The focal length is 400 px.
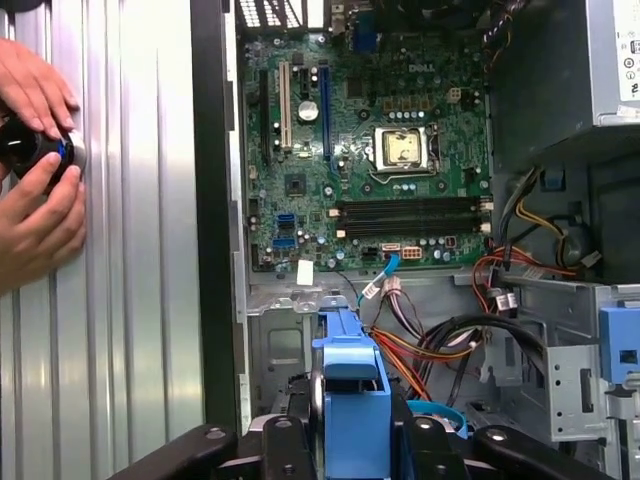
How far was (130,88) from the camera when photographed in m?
0.419

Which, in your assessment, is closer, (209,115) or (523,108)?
(209,115)

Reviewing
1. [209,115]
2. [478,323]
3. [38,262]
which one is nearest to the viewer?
[209,115]

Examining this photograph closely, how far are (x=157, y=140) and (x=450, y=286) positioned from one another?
1.130ft

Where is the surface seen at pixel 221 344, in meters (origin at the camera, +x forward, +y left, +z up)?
(0.241, 0.060, -0.061)

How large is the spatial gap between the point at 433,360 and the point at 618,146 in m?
0.231

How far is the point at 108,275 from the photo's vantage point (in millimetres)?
415

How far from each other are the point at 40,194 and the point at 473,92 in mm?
435

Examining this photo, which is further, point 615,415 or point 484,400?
point 484,400

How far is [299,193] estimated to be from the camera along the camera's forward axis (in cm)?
40.0

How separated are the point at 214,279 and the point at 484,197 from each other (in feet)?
0.916

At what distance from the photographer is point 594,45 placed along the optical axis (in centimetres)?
26.0

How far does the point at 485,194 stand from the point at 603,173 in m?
0.116

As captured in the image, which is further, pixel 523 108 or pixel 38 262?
pixel 38 262

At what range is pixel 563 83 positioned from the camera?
0.288 meters

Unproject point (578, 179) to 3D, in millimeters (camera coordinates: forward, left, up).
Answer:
(409, -271, 68)

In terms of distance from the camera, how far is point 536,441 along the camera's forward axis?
0.334 feet

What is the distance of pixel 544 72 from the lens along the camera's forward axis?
1.023ft

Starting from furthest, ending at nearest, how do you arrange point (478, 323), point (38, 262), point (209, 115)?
point (38, 262), point (478, 323), point (209, 115)

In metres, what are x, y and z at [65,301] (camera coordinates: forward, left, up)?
(0.414, 0.269, -0.060)

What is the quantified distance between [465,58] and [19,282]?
50.8 centimetres

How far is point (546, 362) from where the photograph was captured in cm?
25.4

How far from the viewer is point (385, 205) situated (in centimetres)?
39.5
